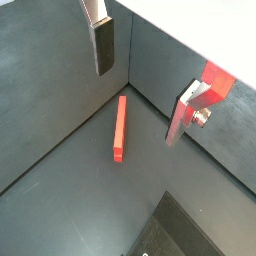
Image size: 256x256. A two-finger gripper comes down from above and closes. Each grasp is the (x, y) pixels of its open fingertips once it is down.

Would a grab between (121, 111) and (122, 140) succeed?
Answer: No

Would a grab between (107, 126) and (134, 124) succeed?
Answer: Yes

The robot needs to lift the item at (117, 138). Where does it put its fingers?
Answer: [[112, 130], [129, 132]]

